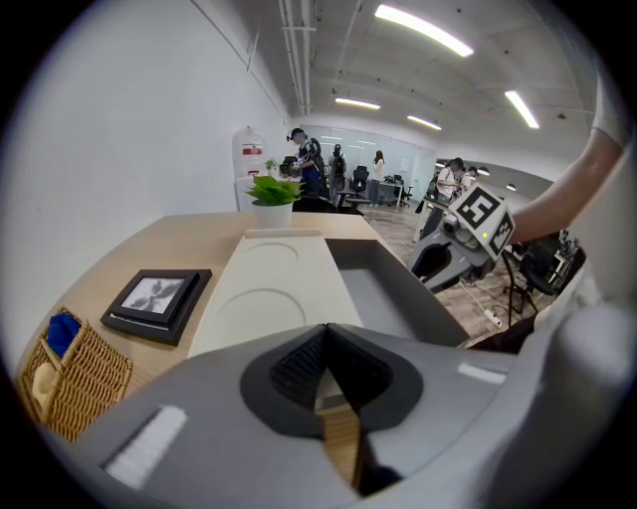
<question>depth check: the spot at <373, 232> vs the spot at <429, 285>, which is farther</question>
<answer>the spot at <373, 232></answer>
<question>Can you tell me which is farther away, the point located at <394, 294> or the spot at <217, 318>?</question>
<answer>the point located at <394, 294></answer>
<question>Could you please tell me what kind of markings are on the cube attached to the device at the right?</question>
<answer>It has blocky black and white square markings.</answer>
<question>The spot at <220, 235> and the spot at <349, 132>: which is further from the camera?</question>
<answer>the spot at <349, 132></answer>
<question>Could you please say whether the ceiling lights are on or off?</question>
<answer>They are on.</answer>
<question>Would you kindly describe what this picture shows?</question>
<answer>A gripper is held over a wooden desk with a potted plant, a picture frame, a wicker basket and a pale container, in a bright office with people in the background.</answer>
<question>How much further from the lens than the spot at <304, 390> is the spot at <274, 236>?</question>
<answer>around 6.7 inches</answer>
